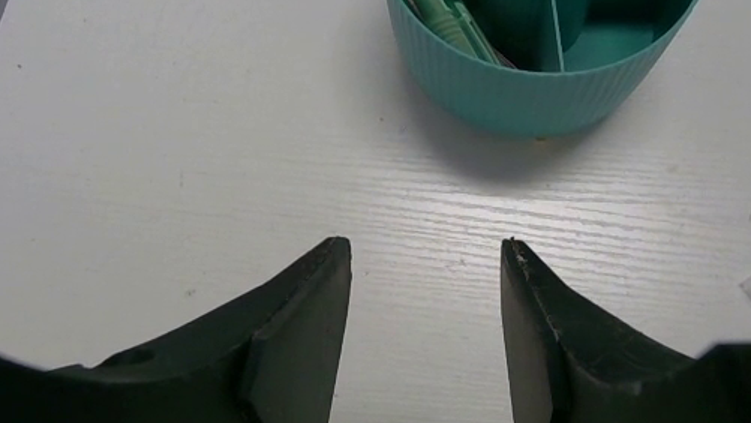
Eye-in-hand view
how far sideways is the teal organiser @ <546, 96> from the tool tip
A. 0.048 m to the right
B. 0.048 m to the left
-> A. 0.048 m to the right
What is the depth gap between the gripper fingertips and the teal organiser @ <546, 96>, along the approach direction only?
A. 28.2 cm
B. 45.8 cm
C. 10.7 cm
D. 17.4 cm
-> C. 10.7 cm
